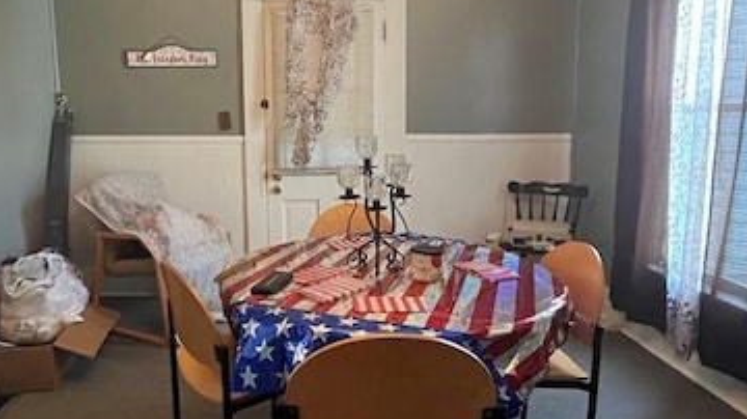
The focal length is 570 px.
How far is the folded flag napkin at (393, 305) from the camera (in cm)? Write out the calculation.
Endpoints: (352, 305), (425, 305)
Physical size: about 19.8 cm
Size in pixels = 425 - 352 = 73 px
Depth = focal length * physical size / size in pixels = 570 * 19.8 / 73 = 154.6 cm
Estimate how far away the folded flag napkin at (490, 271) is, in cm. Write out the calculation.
Endpoints: (460, 263), (516, 278)
Physical size: about 19.2 cm
Size in pixels = sqrt((516 - 460)^2 + (278 - 263)^2) = 58 px
Depth = focal length * physical size / size in pixels = 570 * 19.2 / 58 = 188.7 cm
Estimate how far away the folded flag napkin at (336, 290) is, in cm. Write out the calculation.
Endpoints: (303, 296), (366, 280)
Physical size: about 19.1 cm
Size in pixels = sqrt((366 - 303)^2 + (296 - 280)^2) = 65 px
Depth = focal length * physical size / size in pixels = 570 * 19.1 / 65 = 167.5 cm
